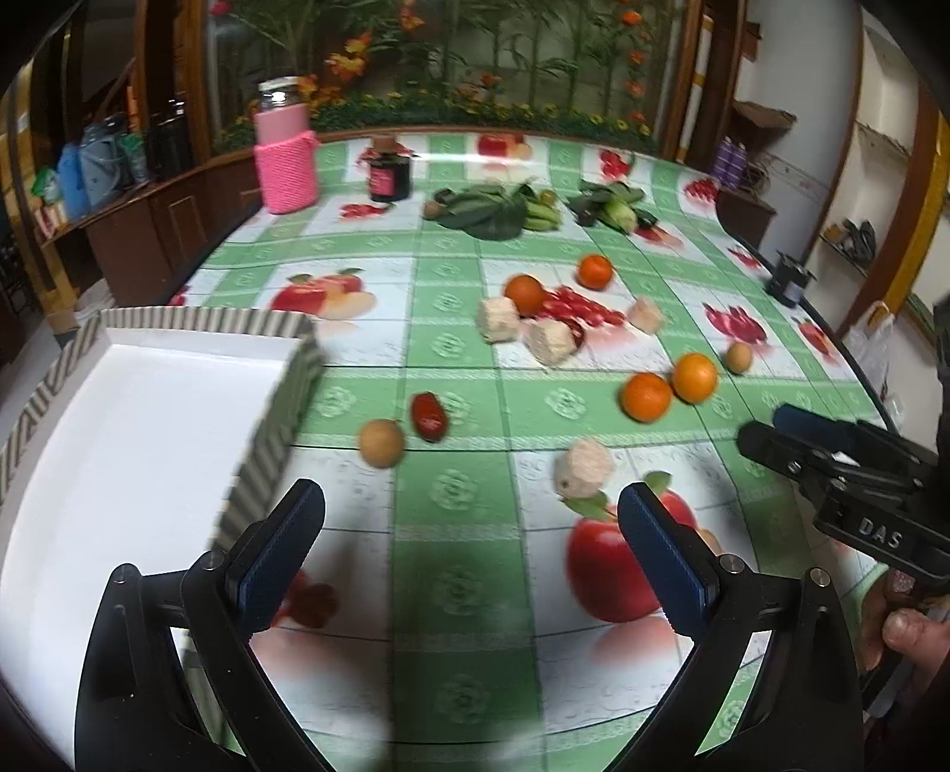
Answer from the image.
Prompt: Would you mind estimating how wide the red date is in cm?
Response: 1.9 centimetres

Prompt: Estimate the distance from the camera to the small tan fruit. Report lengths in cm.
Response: 16.3 centimetres

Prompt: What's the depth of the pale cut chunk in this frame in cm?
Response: 15.9 centimetres

